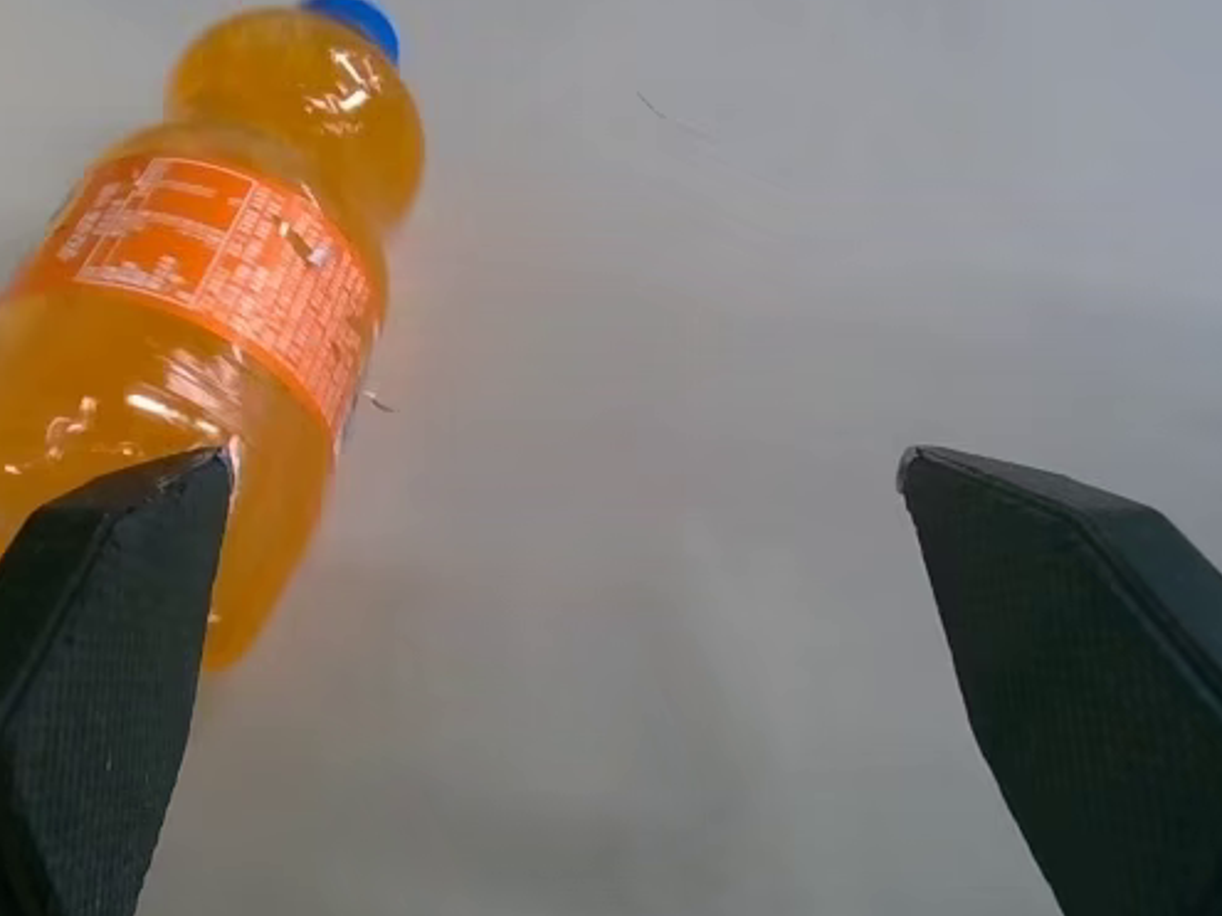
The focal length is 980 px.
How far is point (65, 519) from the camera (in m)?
0.079
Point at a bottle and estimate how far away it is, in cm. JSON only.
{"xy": [196, 304], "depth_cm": 13.9}
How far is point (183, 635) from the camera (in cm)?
8.9
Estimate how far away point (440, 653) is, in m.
0.150
